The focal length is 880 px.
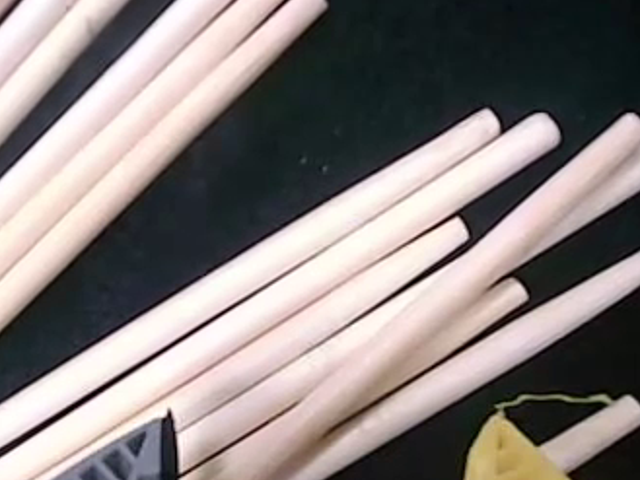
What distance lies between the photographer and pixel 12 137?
0.444ft

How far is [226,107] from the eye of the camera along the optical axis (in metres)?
0.135

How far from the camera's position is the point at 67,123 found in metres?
0.135

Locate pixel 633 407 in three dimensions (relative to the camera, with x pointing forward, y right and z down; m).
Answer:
(0.133, 0.045, 0.024)

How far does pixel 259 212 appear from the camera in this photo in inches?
5.30

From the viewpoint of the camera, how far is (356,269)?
0.134 m

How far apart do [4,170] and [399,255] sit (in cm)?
6.2

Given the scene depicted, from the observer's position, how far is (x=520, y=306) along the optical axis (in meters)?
0.134

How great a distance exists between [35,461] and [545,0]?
103 mm

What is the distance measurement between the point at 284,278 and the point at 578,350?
0.044 metres

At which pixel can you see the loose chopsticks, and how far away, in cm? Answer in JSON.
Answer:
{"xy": [4, 245], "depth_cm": 13.4}

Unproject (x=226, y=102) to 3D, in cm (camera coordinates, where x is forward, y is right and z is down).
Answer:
(13.5, -1.4, -2.1)

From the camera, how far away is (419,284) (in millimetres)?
134

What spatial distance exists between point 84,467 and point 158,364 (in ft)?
0.089

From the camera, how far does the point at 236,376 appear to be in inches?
5.26
